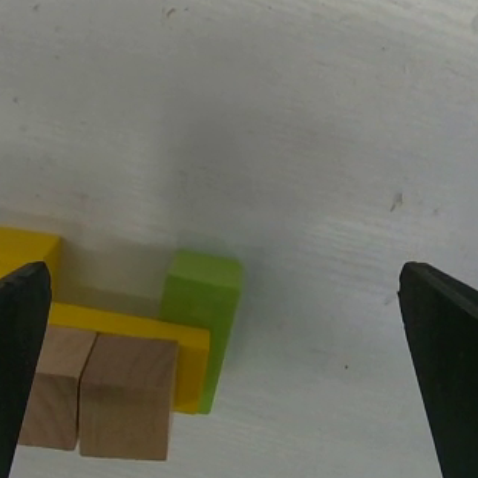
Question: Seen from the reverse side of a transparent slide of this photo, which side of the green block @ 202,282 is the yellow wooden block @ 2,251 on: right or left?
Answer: Right

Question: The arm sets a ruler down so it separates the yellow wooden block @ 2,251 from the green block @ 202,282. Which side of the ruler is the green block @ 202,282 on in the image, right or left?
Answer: Right

